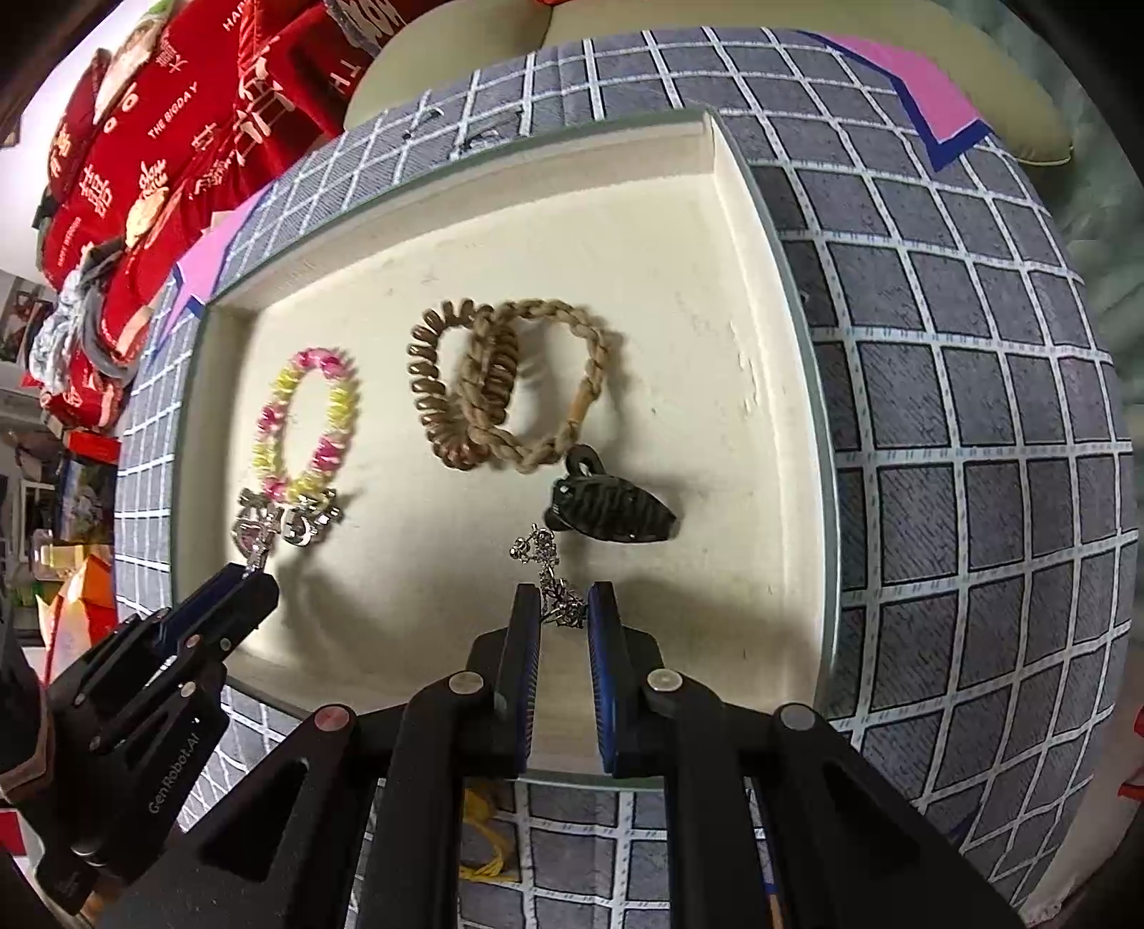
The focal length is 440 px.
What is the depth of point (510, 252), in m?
0.156
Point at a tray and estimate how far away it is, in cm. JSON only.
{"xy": [645, 224], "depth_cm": 14.1}
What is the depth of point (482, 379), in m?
0.128
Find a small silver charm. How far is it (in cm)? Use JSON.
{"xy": [562, 607], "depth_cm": 13.1}
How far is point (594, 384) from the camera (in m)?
0.129
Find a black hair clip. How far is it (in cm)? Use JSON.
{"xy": [605, 507], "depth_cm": 11.2}
